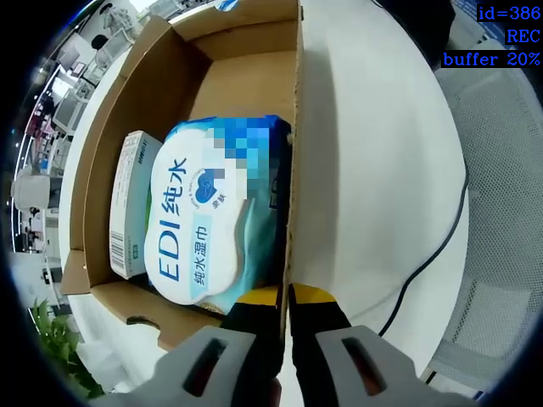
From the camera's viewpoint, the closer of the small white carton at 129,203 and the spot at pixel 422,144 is the small white carton at 129,203.
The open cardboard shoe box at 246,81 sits sixteen centimetres from the camera.
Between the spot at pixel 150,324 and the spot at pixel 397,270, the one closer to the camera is the spot at pixel 150,324.
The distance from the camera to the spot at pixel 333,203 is fourteen centimetres.
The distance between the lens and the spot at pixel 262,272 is ten centimetres.
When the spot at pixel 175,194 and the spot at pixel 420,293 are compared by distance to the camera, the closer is the spot at pixel 175,194.
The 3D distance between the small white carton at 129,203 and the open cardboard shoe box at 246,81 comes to sixteen centimetres.
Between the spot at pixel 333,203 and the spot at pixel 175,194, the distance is eleven centimetres.
